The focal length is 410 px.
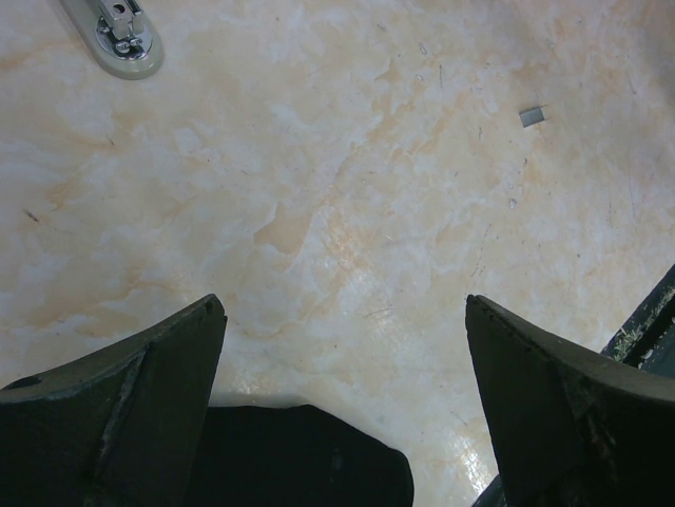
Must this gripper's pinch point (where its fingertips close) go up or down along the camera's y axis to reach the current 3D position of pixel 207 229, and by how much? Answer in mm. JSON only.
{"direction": "up", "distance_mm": 34}

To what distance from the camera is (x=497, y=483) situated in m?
0.314

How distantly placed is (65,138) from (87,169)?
0.75 inches

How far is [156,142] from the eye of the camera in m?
0.238

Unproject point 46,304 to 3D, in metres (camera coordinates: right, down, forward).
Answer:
(-0.152, 0.026, 0.209)

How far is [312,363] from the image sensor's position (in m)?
0.263

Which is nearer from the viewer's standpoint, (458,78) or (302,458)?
(302,458)

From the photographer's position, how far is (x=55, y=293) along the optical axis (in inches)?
8.29

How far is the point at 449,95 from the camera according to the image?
33.2cm

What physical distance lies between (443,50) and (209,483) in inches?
13.65

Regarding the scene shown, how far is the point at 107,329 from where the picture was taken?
0.218 meters

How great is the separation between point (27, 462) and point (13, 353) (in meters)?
0.183

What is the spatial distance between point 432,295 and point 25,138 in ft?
0.873

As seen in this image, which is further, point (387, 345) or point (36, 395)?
point (387, 345)

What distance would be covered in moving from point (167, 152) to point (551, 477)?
0.781ft

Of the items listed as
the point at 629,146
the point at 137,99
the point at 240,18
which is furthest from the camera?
the point at 629,146

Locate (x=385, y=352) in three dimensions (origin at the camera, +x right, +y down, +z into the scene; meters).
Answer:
(0.029, 0.068, 0.285)

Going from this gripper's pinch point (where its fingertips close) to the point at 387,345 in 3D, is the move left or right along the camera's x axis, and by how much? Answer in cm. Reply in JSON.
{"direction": "right", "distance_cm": 3.0}

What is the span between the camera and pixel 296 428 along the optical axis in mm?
240

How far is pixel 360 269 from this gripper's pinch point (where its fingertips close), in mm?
135

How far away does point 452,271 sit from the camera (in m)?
0.316

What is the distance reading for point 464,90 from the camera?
1.114ft

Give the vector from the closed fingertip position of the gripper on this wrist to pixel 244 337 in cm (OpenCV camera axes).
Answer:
(-6.0, 3.1, 9.8)

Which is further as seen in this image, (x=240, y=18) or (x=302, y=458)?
(x=240, y=18)

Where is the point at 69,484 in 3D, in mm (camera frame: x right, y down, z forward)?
(-47, 39, 70)

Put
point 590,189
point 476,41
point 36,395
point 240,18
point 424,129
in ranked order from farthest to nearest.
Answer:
point 590,189, point 476,41, point 424,129, point 240,18, point 36,395

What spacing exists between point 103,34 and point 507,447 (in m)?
0.272
